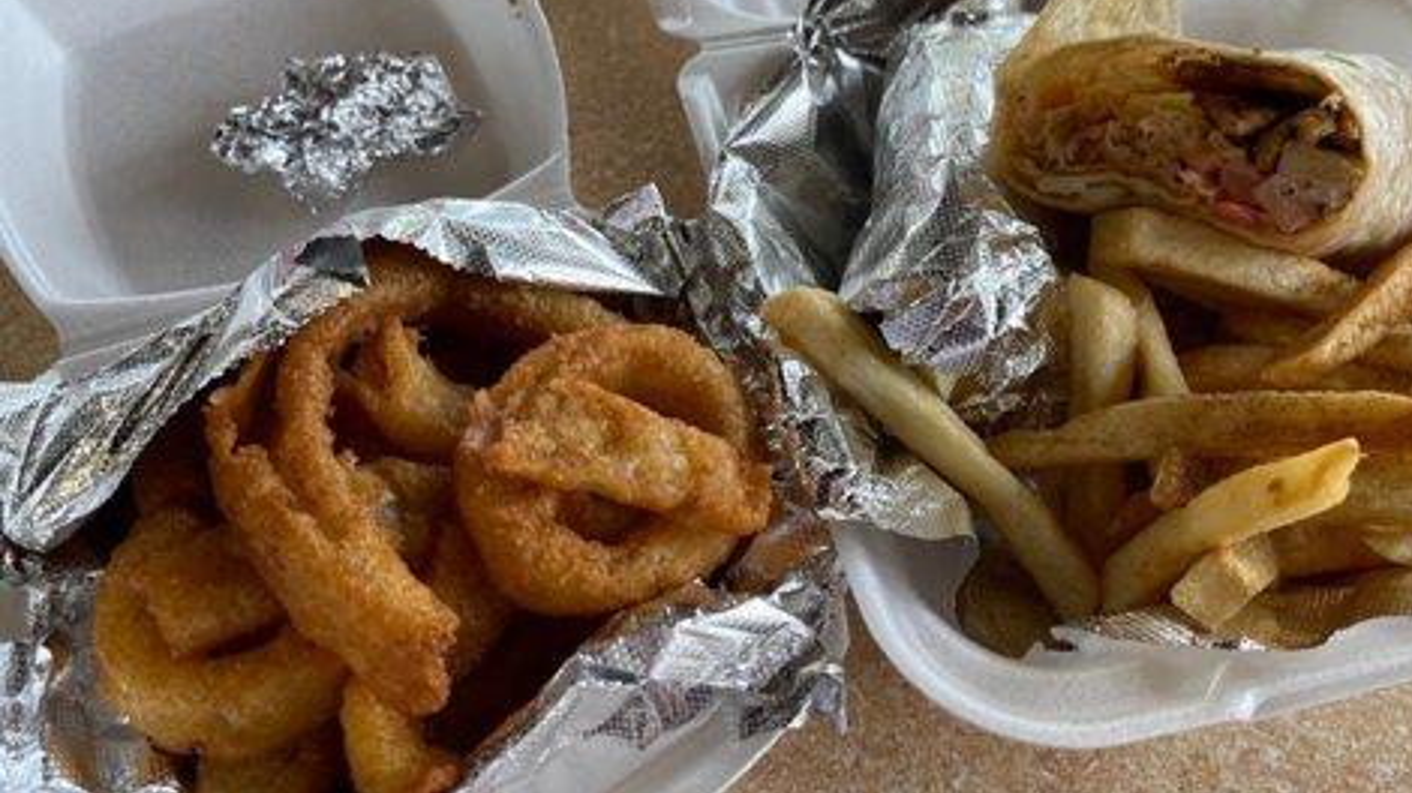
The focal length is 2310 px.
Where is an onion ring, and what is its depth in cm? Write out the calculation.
Pixel: (334, 485)
Edges: (322, 641), (407, 250)
Size in the image = sqrt((407 - 322)^2 + (641 - 250)^2) = 400 px
True size ≈ 7.3 cm
Depth = focal length * true size / size in the image = 2310 * 7.3 / 400 = 42.2 cm
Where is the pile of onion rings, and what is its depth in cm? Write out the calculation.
Pixel: (404, 539)
Edges: (145, 731), (686, 334)
Size in the image = sqrt((686 - 145)^2 + (731 - 334)^2) = 671 px
True size ≈ 12.6 cm
Depth = focal length * true size / size in the image = 2310 * 12.6 / 671 = 43.4 cm
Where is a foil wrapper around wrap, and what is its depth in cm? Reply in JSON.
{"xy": [842, 163], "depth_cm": 55.9}
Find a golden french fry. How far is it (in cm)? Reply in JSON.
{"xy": [1248, 428], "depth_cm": 44.7}
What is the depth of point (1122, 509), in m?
0.467
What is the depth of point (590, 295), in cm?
48.0
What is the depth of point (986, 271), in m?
0.482
